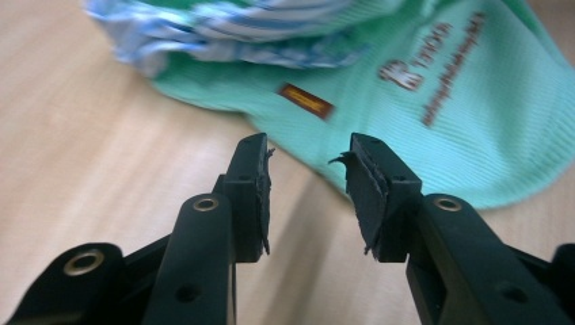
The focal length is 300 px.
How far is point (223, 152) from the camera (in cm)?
14.5
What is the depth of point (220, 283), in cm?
4.9
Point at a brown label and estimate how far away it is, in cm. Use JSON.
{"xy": [300, 98], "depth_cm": 15.5}
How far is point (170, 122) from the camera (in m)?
0.154
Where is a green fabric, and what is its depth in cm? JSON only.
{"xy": [491, 152], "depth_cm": 14.5}
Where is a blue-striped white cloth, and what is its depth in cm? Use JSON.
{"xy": [220, 31], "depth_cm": 13.3}
